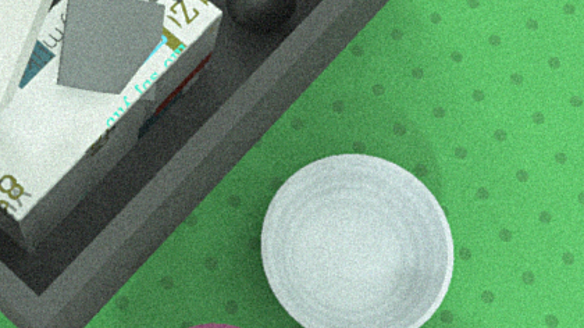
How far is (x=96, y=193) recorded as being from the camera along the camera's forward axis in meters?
0.56

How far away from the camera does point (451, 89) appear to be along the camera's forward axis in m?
0.62

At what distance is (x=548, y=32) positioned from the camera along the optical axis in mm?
640

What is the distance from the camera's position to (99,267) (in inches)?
17.11

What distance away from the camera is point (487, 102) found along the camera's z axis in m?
0.62

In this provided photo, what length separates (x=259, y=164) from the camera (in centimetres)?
58.6

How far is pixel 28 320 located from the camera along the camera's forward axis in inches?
16.66
